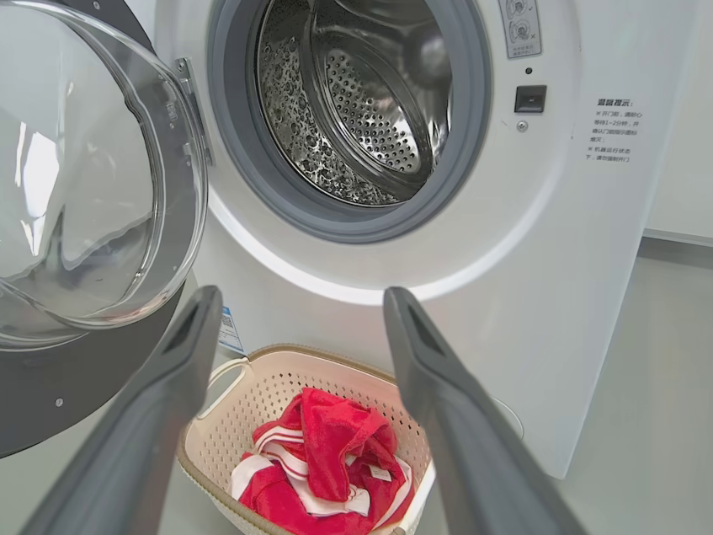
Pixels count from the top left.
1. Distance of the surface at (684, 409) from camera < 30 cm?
no
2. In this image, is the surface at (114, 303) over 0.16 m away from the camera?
yes
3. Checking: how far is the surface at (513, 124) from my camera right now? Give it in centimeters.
Estimated at 36.9 cm.
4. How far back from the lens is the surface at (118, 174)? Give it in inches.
I'd say 12.4 in.
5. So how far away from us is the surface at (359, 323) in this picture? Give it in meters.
I'd estimate 0.533 m.
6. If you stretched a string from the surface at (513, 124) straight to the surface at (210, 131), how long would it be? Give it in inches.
The distance is about 13.6 in.
